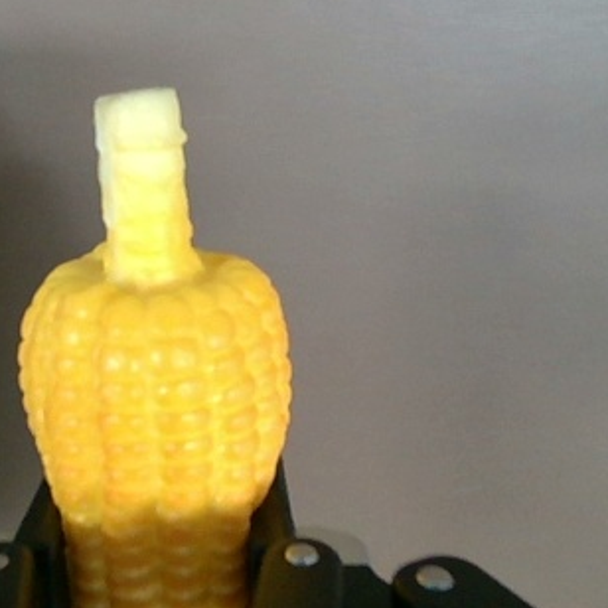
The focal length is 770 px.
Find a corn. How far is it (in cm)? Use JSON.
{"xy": [154, 336], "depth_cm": 11.9}
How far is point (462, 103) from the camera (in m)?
0.329
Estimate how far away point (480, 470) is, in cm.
37.1
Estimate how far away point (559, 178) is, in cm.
33.9
